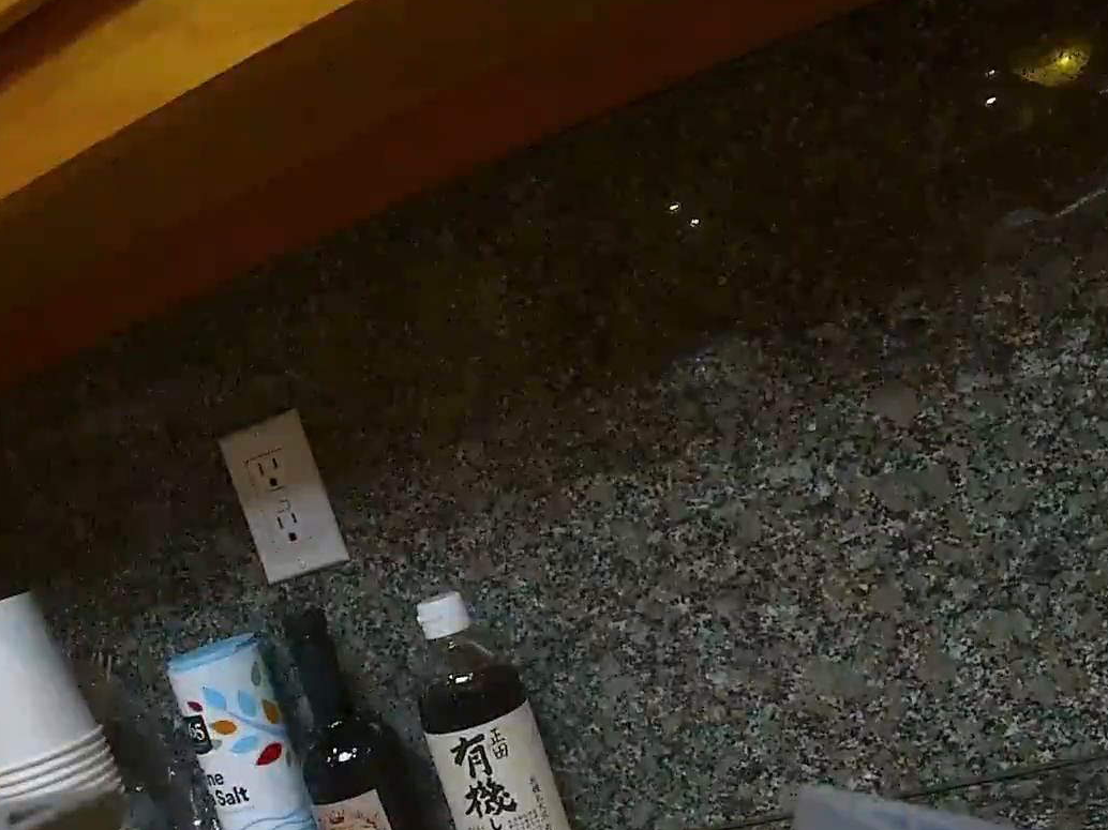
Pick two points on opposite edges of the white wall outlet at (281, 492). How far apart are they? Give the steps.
Physical size: about 11.1 cm
Endpoints: (257, 423), (309, 570)
Size in the image = sqrt((309 - 257)^2 + (570 - 423)^2) = 156 px
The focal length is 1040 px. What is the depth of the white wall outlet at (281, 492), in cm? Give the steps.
Depth = focal length * physical size / size in the image = 1040 * 11.1 / 156 = 74.0 cm
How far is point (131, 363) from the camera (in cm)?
76.3
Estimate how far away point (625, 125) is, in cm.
61.3
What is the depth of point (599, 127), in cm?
61.8
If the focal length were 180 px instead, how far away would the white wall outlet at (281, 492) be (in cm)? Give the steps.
Depth = focal length * physical size / size in the image = 180 * 11.1 / 156 = 12.8 cm
